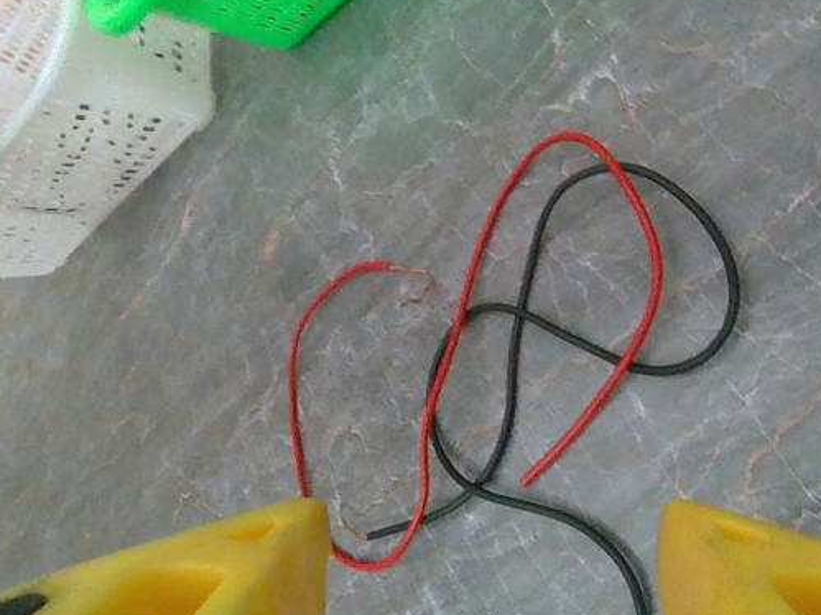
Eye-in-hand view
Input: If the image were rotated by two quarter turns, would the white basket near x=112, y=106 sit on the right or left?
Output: Right
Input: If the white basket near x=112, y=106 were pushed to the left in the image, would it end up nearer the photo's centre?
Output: No
